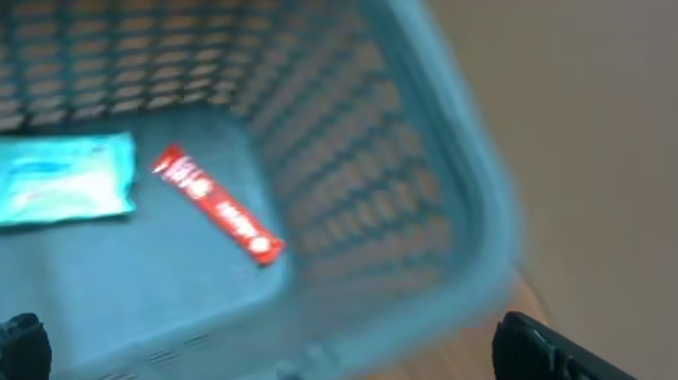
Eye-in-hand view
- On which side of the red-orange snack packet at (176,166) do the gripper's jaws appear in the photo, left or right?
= right
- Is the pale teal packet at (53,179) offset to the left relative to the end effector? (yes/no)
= yes
